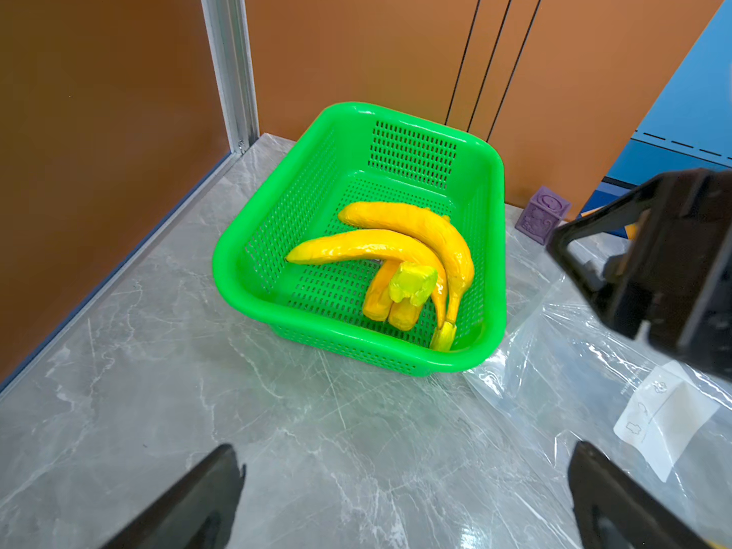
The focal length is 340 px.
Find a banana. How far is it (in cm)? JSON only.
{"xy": [378, 302], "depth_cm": 33.8}
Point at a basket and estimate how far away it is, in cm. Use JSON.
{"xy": [371, 153], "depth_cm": 54.5}
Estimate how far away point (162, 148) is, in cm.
43.9
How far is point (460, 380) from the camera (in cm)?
36.7
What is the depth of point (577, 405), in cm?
37.3
